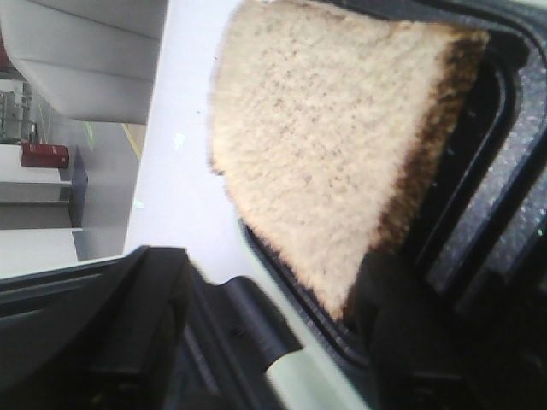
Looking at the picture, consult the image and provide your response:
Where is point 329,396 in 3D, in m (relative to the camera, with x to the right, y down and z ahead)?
(0.022, 0.085, 0.170)

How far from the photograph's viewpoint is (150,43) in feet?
3.898

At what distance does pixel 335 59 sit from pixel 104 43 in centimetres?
114.7

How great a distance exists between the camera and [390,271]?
0.105m

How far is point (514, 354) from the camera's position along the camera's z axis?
0.387ft

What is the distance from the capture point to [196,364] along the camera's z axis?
6.61 inches

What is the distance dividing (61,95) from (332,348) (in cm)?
112.1

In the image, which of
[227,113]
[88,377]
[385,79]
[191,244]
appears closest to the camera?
[88,377]

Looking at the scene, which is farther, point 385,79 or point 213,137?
point 213,137

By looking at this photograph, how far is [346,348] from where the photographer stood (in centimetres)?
16.6

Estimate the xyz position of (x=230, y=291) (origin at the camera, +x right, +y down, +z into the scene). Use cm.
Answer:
(-2.1, 5.0, 19.8)

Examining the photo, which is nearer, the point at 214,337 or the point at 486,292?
the point at 486,292

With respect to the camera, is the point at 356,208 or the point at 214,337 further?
the point at 214,337

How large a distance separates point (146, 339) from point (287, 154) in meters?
0.113

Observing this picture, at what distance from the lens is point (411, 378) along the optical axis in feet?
0.241

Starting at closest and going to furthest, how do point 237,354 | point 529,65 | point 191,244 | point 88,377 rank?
point 88,377 → point 529,65 → point 237,354 → point 191,244

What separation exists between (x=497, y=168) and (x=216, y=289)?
130 millimetres

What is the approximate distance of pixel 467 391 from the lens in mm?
70

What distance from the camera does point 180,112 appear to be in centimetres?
47.5

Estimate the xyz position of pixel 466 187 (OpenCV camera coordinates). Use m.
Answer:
(0.058, 0.000, 0.128)

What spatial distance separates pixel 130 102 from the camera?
1.162 m

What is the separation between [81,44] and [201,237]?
3.045 feet
